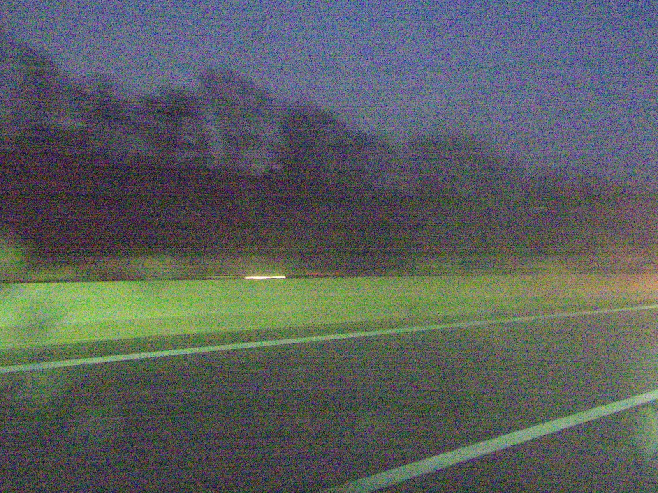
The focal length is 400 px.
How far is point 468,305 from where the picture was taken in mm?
10166

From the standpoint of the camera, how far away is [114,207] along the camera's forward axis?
3148 centimetres

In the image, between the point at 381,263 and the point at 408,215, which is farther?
the point at 408,215

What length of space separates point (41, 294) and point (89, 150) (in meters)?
35.7

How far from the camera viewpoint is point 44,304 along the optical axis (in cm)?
629

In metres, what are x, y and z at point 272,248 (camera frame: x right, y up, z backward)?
(-4.92, -0.16, -35.56)

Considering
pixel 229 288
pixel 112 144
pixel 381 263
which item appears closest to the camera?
pixel 229 288

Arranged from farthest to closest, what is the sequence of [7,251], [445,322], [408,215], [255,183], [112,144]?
[408,215]
[255,183]
[112,144]
[7,251]
[445,322]

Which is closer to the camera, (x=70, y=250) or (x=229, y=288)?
(x=229, y=288)

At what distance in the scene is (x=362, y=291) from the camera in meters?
8.89

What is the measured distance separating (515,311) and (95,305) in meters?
8.81

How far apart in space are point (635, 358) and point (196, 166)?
31.4 m

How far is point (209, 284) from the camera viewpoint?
742 cm

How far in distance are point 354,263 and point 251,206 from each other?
33.5 feet

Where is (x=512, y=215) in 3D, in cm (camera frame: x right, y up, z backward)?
(3035, 503, -6585)

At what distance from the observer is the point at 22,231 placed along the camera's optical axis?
2941 centimetres

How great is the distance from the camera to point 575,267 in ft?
43.2

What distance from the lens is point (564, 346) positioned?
625 cm

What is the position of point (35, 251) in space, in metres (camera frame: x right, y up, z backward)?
(-19.64, -0.33, -28.00)

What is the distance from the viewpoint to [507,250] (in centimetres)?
4869

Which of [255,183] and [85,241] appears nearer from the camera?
[85,241]

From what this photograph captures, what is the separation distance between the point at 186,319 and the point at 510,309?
791 centimetres

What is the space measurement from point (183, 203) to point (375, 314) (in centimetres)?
2734
